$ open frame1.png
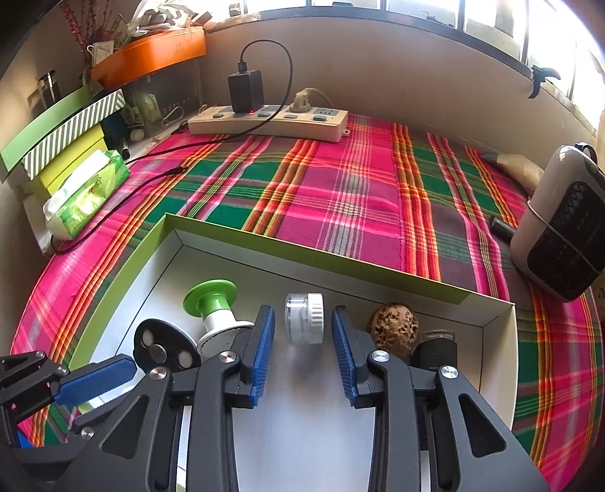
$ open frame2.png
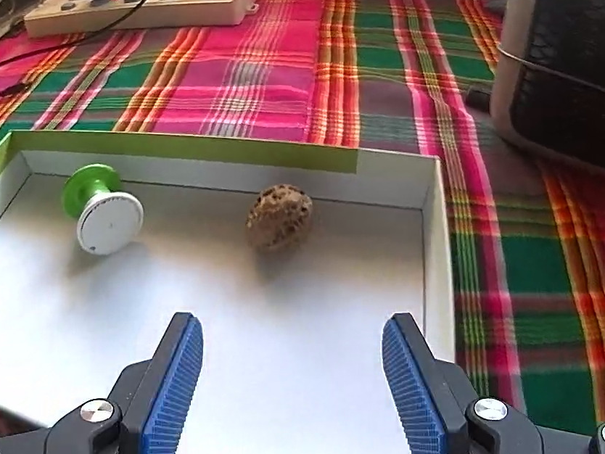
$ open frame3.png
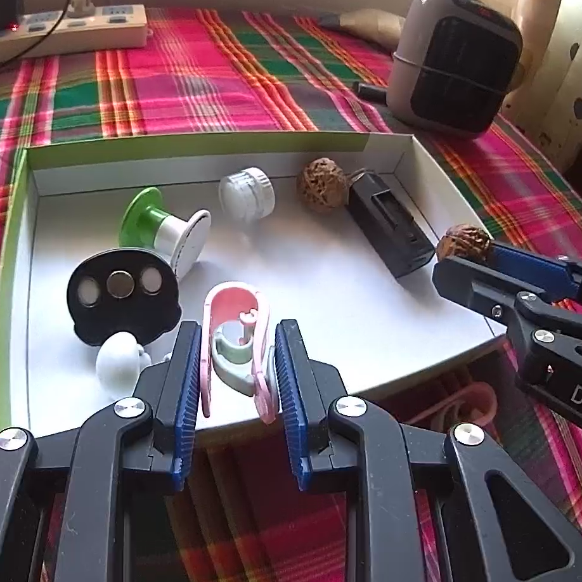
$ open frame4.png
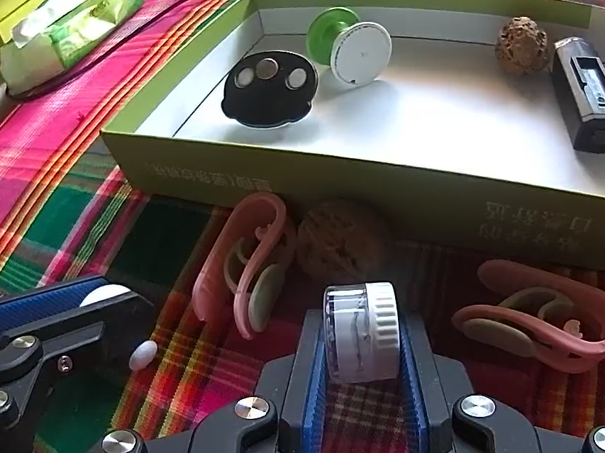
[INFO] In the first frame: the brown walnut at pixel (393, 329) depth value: 101 mm
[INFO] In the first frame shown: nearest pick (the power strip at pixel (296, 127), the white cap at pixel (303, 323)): The white cap
